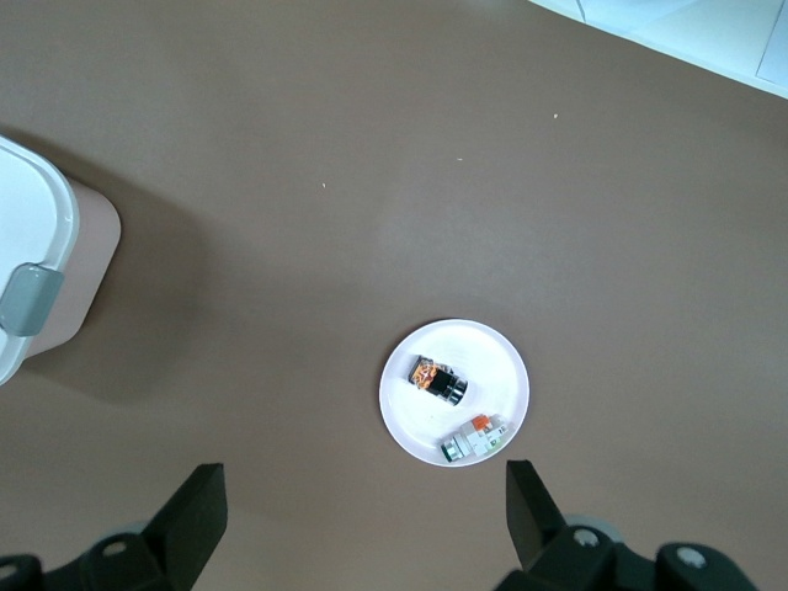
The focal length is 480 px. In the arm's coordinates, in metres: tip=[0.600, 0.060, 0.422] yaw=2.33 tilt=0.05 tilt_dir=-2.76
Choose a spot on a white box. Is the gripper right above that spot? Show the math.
White box: at (31, 277)
Spot straight below the gripper: (378, 323)
Error right in the image ≈ -0.304 m
Error up in the image ≈ 0.066 m
Image right, in the arm's axes = (cos(yaw), sin(yaw)) = (cos(2.33), sin(2.33)) = (-0.688, 0.725)
Image up, in the arm's axes = (-sin(yaw), cos(yaw)) = (-0.725, -0.688)
Move = error right × image right + error up × image up = -0.304 × (-0.688, 0.725) + 0.066 × (-0.725, -0.688) = (0.161, -0.266) m
Target = tip + move = (0.600, 0.060) + (0.161, -0.266) = (0.761, -0.206) m
Length of the move = √(0.161² + (-0.266)²) = 0.311 m
Lined up (within 0.02 m)? 0.311 ≥ 0.02, so no
